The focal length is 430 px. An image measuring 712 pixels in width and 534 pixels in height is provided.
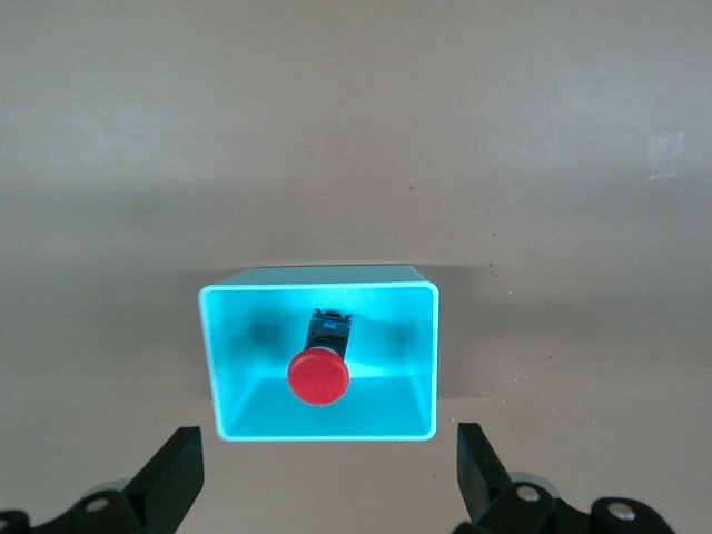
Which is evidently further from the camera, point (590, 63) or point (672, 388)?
point (672, 388)

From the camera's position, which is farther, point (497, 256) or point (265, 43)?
point (497, 256)

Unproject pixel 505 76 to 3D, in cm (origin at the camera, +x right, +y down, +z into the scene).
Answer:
(9.6, -12.9, 28.2)

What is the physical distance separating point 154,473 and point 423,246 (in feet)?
0.768

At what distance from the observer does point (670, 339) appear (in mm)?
328

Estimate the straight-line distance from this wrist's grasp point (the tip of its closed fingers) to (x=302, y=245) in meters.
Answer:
0.176

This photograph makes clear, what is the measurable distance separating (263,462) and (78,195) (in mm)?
258

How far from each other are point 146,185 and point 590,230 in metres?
0.321

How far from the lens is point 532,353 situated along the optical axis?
0.335m

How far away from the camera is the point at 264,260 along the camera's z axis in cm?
32.1

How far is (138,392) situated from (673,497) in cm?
45.9

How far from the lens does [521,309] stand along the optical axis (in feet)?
1.068

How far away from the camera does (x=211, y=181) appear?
1.006 ft

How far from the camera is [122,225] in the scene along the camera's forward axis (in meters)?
0.316

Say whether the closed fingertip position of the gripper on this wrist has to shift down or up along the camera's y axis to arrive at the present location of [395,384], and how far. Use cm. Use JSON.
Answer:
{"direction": "down", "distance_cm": 2.5}

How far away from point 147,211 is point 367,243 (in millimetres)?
162

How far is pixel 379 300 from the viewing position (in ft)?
1.067

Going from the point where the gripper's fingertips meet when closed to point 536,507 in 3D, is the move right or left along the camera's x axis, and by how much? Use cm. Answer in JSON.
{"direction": "right", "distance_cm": 5.1}

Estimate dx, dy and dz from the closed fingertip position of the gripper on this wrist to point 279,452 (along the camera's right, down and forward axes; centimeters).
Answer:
(-5.8, 9.1, 20.2)

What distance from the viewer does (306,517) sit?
383mm

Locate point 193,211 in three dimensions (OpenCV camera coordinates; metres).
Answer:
(-0.121, -0.044, 0.312)

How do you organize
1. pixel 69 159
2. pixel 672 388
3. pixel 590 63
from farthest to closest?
pixel 672 388
pixel 69 159
pixel 590 63

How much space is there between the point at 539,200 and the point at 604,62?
9.5 cm

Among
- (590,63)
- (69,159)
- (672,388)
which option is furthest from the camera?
(672,388)

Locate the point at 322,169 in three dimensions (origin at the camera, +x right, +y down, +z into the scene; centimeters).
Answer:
(-2.6, -7.2, 30.2)

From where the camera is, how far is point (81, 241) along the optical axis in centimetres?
32.0

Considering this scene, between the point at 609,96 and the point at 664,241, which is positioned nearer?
the point at 609,96
